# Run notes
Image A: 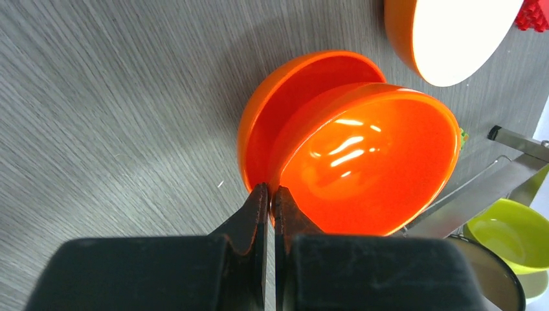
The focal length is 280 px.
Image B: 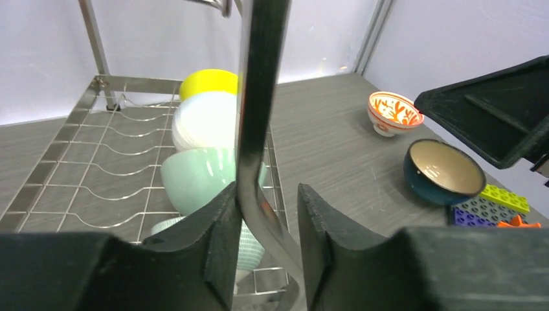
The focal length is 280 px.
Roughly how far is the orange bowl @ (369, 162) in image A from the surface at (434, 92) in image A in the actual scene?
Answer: Somewhere around 0.175m.
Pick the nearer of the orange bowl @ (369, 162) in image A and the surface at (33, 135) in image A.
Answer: It's the surface at (33, 135) in image A.
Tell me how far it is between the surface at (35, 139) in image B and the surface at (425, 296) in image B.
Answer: About 0.562m.
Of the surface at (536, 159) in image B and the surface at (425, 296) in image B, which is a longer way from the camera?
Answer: The farther one is the surface at (536, 159) in image B.
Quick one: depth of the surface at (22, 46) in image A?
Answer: Maybe 0.129m.
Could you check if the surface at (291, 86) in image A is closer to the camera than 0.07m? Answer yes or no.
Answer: no
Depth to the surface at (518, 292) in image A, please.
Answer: 0.314m from the camera.
